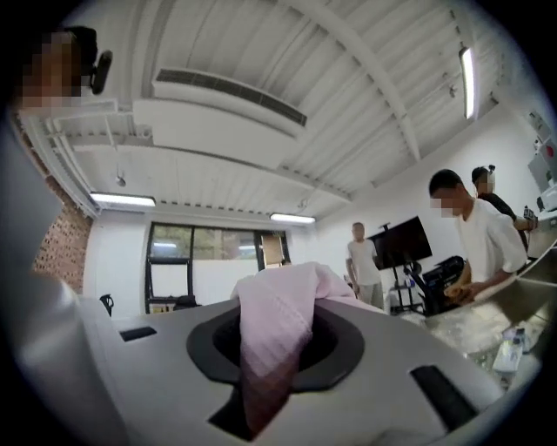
Tell me the distance from the camera to pixel (385, 175). (in m)
Answer: 2.50
Tell me the distance from the camera to pixel (338, 233). (in m)
Answer: 3.59
Tell me the distance from the camera to pixel (164, 223). (in m)
Answer: 2.50
Tell me the distance from the camera to pixel (362, 130). (in m)
Answer: 1.52
Tell me the distance from the camera to pixel (211, 159). (in m)
Answer: 1.46
Tell me the distance from the camera to pixel (191, 253). (in m)
Answer: 2.61
Estimate how far from the lens pixel (277, 132) is. (in m)
Answer: 1.19
